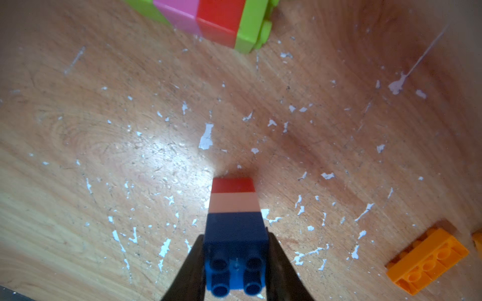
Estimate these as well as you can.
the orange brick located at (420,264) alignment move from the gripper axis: 6.8 inches right, 2.9 inches down
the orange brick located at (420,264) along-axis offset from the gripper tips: 1.3 inches
